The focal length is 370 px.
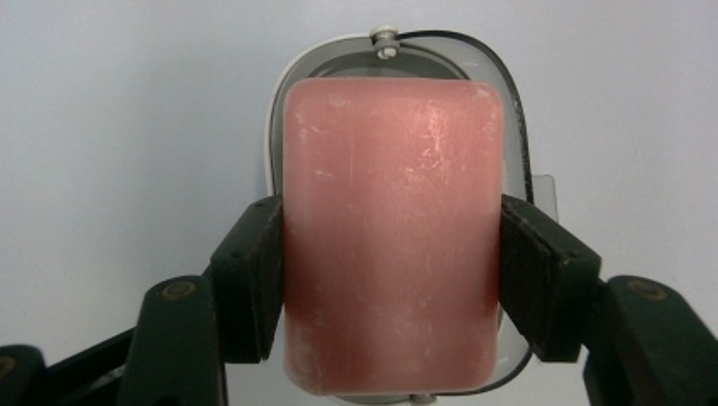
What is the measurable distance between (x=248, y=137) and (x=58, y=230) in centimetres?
9.3

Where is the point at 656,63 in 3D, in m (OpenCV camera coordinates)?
(0.147, -0.069, 0.181)

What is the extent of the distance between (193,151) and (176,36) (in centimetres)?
5.3

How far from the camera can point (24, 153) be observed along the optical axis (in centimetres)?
16.2

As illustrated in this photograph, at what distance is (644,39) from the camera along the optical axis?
7.10 inches

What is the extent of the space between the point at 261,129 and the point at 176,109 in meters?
0.04

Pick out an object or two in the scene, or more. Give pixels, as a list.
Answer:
- pink soap bar [390, 229]

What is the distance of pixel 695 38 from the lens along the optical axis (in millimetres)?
182

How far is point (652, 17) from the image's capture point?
18.1 centimetres

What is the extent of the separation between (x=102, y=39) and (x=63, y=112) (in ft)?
0.12

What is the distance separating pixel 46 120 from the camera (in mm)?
163

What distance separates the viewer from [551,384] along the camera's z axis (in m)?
0.18

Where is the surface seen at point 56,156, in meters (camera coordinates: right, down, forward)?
(-0.134, -0.021, 0.163)

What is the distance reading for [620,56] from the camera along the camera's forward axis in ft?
0.59

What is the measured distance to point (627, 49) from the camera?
0.590 feet
